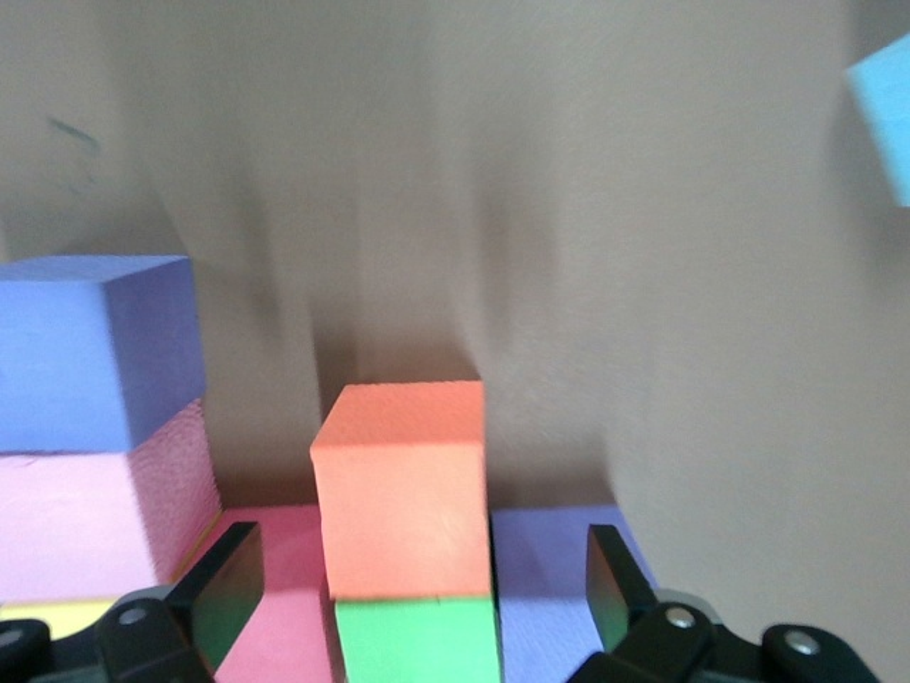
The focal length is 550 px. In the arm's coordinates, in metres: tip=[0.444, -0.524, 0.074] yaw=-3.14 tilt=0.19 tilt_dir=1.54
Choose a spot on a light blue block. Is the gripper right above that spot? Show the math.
Light blue block: at (879, 78)
Going straight down, the gripper lands at: (429, 511)
Error right in the picture ≈ 0.166 m
Error up in the picture ≈ 0.141 m
Picture right, in the arm's axes = (cos(yaw), sin(yaw)) = (cos(-3.14), sin(-3.14)) = (-1.000, -0.002)
Picture up, in the arm's axes = (-sin(yaw), cos(yaw)) = (0.002, -1.000)
Move = error right × picture right + error up × picture up = 0.166 × (-1.000, -0.002) + 0.141 × (0.002, -1.000) = (-0.166, -0.141) m
New position = tip + move = (0.444, -0.524) + (-0.166, -0.141) = (0.278, -0.665) m
Length of the move = √((-0.166)² + (-0.141)²) = 0.218 m
Lined up (within 0.02 m)? 0.218 ≥ 0.02, so no
